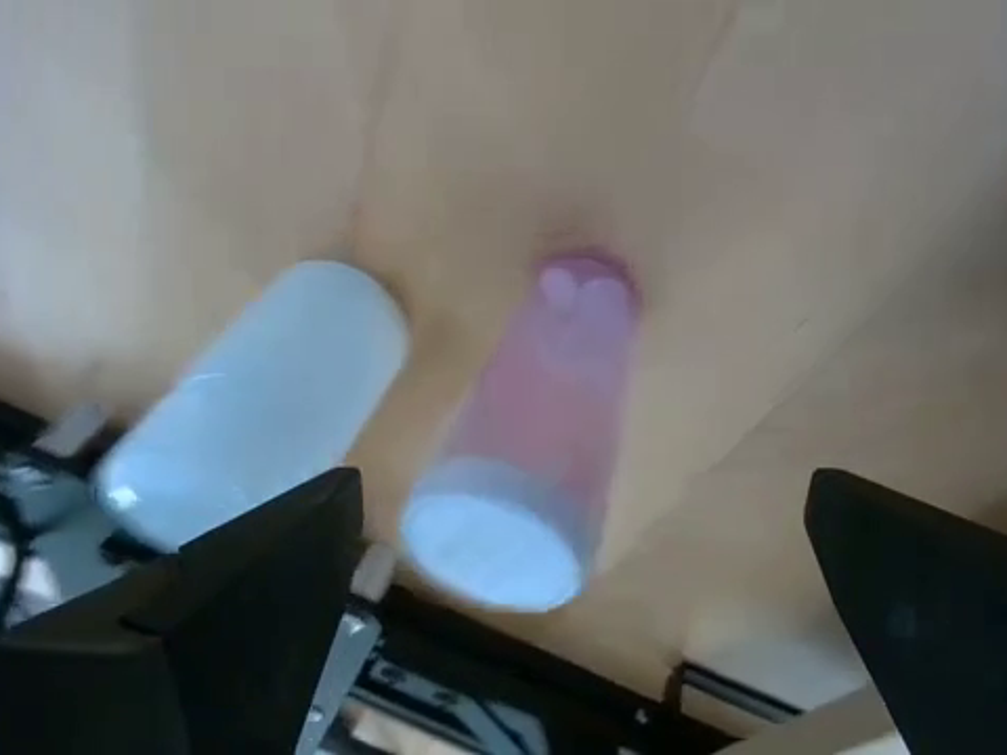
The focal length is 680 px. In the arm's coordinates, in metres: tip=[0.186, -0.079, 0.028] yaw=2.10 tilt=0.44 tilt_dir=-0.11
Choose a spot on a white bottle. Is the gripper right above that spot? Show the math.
White bottle: at (259, 418)
Spot straight below the gripper: (583, 502)
Error right in the image ≈ -0.057 m
Error up in the image ≈ 0.006 m
Image right, in the arm's axes = (cos(yaw), sin(yaw)) = (cos(2.10), sin(2.10)) = (-0.505, 0.863)
Image up, in the arm's axes = (-sin(yaw), cos(yaw)) = (-0.863, -0.505)
Move = error right · image right + error up · image up = -0.057 · (-0.505, 0.863) + 0.006 · (-0.863, -0.505) = (0.024, -0.052) m
New position = tip + move = (0.186, -0.079) + (0.024, -0.052) = (0.210, -0.131) m
Length of the move = √(0.024² + (-0.052)²) = 0.057 m
Lined up (within 0.02 m)? 0.057 ≥ 0.02, so no
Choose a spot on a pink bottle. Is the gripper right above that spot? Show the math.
Pink bottle: at (506, 506)
Spot straight below the gripper: (583, 502)
Error right in the image ≈ -0.007 m
Error up in the image ≈ 0.019 m
Image right, in the arm's axes = (cos(yaw), sin(yaw)) = (cos(2.10), sin(2.10)) = (-0.505, 0.863)
Image up, in the arm's axes = (-sin(yaw), cos(yaw)) = (-0.863, -0.505)
Move = error right · image right + error up · image up = -0.007 · (-0.505, 0.863) + 0.019 · (-0.863, -0.505) = (-0.013, -0.016) m
New position = tip + move = (0.186, -0.079) + (-0.013, -0.016) = (0.173, -0.095) m
Length of the move = √((-0.013)² + (-0.016)²) = 0.021 m
Lined up (within 0.02 m)? 0.021 ≥ 0.02, so no
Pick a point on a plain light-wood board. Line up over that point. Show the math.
Plain light-wood board: at (871, 177)
Spot straight below the gripper: (583, 502)
Error right in the image ≈ 0.034 m
Error up in the image ≈ 0.043 m
Image right, in the arm's axes = (cos(yaw), sin(yaw)) = (cos(2.10), sin(2.10)) = (-0.505, 0.863)
Image up, in the arm's axes = (-sin(yaw), cos(yaw)) = (-0.863, -0.505)
Move = error right · image right + error up · image up = 0.034 · (-0.505, 0.863) + 0.043 · (-0.863, -0.505) = (-0.054, 0.008) m
New position = tip + move = (0.186, -0.079) + (-0.054, 0.008) = (0.132, -0.071) m
Length of the move = √((-0.054)² + 0.008²) = 0.055 m
Lined up to begin with (within 0.02 m)? 0.055 ≥ 0.02, so no
